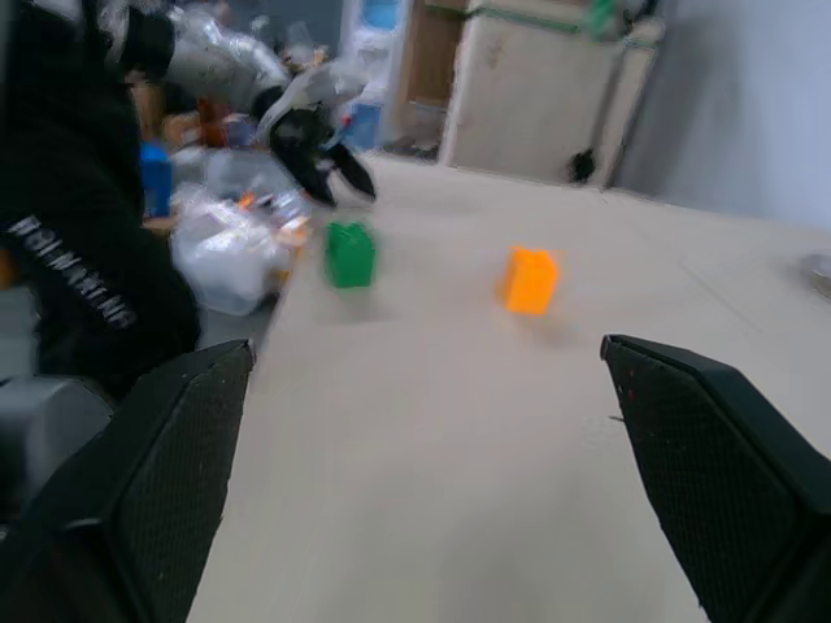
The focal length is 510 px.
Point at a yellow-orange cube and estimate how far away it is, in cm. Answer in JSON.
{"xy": [530, 279], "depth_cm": 37.3}
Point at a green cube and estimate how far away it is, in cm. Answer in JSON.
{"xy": [347, 255], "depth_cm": 36.3}
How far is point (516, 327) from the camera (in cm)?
36.5
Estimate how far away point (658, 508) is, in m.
0.083
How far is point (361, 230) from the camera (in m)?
0.371
